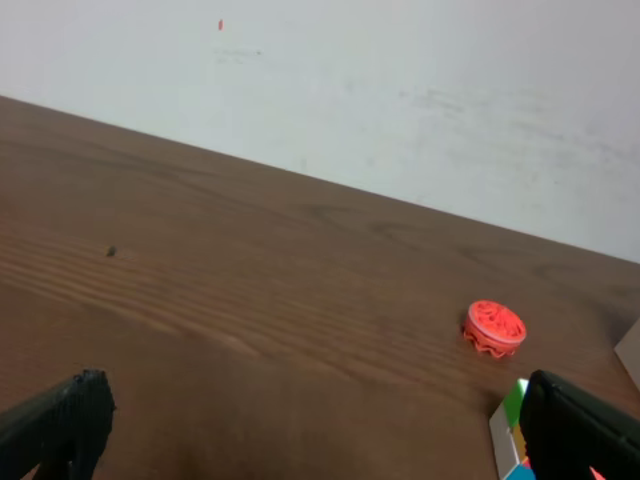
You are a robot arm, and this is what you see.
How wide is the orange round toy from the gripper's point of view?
5.0cm
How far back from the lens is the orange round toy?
37.6cm
